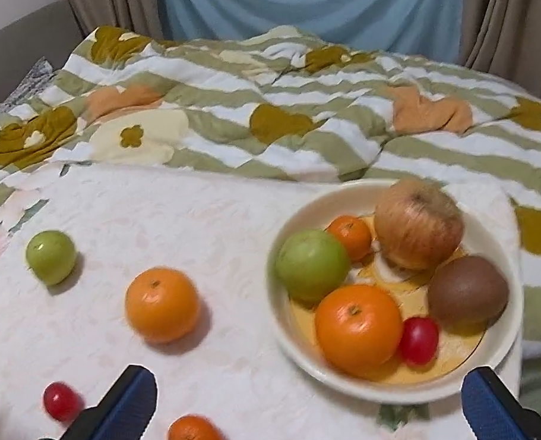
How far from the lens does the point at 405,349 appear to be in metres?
0.214

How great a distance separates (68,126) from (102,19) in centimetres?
77.7

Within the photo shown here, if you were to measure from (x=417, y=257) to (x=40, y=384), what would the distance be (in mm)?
328

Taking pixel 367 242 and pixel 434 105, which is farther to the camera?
pixel 434 105

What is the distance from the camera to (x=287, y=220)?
0.295 metres

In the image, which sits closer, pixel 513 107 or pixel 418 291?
pixel 418 291

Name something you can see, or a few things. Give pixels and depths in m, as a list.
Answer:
- bowl [496,242]: 0.254 m

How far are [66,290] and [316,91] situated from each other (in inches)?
32.03

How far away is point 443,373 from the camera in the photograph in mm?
211

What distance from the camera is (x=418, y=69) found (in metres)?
1.011

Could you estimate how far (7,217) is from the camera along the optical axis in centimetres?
42.8

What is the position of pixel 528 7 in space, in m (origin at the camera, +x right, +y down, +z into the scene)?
(0.852, -0.787, 0.871)

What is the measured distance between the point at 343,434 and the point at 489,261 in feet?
0.523

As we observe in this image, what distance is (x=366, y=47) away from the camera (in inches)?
54.13

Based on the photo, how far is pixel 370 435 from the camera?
0.647ft

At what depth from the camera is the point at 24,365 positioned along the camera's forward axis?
0.260 metres

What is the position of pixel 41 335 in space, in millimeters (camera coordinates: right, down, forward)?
(-219, 99, 282)
